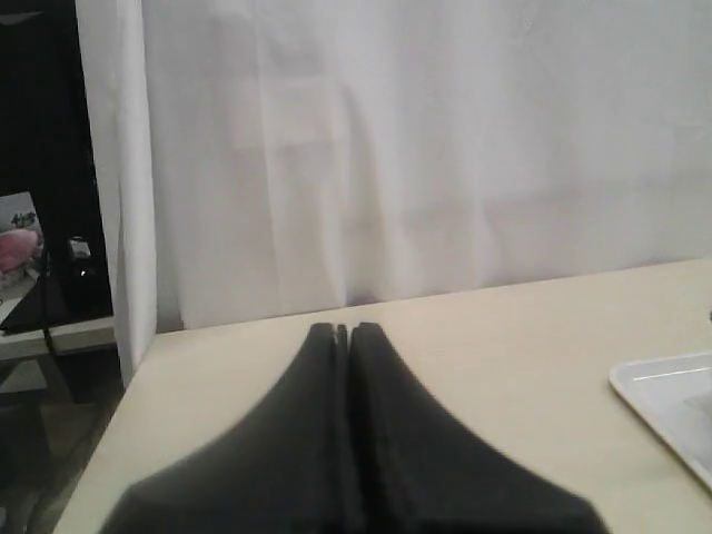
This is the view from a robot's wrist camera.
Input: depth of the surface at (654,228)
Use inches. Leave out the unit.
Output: 29.3
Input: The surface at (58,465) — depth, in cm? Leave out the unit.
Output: 75.7
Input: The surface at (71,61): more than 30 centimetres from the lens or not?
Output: yep
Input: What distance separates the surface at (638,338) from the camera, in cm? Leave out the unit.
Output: 57.3
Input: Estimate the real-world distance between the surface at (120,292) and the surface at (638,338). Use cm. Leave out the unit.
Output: 57.0
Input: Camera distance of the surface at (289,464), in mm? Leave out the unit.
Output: 64
